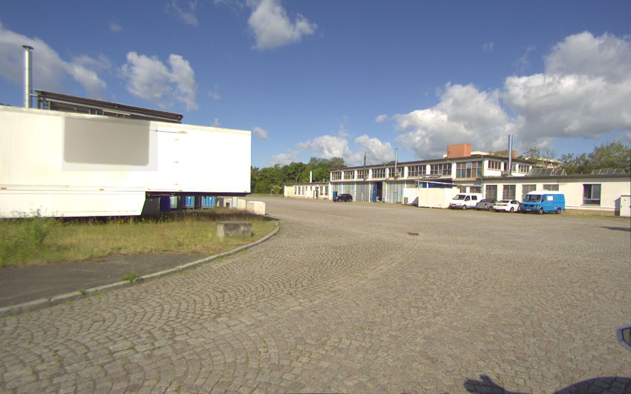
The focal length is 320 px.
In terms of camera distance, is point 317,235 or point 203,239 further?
point 317,235

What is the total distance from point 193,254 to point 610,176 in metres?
42.6

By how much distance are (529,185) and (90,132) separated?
1770 inches

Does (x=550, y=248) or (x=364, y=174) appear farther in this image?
(x=364, y=174)

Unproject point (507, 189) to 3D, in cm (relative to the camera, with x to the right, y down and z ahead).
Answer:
(2514, -120, 4295)

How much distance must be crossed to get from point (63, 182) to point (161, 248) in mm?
5767

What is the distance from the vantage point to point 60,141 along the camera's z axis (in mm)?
10385

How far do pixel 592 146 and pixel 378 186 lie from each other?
4970 cm

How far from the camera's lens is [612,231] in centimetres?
1664

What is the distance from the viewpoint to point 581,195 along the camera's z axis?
36.3 metres

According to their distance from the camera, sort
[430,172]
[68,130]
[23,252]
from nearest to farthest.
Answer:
[23,252], [68,130], [430,172]

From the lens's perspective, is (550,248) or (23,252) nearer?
(23,252)

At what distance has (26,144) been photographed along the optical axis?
10016 mm

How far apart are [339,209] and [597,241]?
63.2 feet

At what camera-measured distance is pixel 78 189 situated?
1065cm

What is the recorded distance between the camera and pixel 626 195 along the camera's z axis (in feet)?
106

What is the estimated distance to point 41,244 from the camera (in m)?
6.66

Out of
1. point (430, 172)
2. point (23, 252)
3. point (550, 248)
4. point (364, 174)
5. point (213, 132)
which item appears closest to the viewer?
point (23, 252)

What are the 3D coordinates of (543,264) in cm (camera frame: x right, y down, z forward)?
(513, 142, 736)

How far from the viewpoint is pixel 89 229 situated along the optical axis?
374 inches

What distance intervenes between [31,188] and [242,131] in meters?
7.00

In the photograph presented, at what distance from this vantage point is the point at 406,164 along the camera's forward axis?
193 feet

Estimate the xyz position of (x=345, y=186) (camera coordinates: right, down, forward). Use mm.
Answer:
(6434, -2728, 74713)
